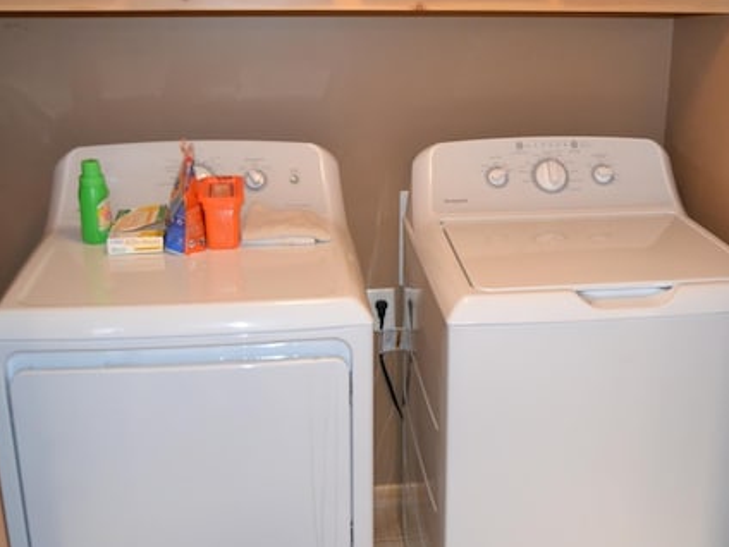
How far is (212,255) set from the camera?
168 cm

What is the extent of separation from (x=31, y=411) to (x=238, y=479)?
344mm

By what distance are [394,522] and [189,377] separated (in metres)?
1.14

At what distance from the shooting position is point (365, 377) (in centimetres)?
149

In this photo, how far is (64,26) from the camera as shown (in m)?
1.97

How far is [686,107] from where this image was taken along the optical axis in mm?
2037

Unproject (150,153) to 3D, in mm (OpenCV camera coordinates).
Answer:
(-453, -255, 1907)

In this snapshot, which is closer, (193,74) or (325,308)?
(325,308)

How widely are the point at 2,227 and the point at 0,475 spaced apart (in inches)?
31.2

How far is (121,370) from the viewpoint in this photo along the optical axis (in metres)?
1.43

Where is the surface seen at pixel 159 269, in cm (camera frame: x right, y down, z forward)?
(-37, -1, 162)

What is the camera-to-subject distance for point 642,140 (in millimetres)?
1939

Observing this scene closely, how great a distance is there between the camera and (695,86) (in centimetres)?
199

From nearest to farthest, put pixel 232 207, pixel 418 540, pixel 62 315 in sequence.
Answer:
1. pixel 62 315
2. pixel 232 207
3. pixel 418 540

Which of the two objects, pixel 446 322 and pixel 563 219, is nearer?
pixel 446 322

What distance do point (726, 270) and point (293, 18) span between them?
1098 mm

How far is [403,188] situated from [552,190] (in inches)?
15.4

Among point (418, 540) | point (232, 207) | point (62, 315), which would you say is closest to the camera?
point (62, 315)

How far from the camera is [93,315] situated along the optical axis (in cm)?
143

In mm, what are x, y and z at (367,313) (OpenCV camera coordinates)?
(5, 67, 1472)

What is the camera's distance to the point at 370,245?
86.1 inches

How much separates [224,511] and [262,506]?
0.21 feet

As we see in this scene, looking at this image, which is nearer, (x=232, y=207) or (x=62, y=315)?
(x=62, y=315)
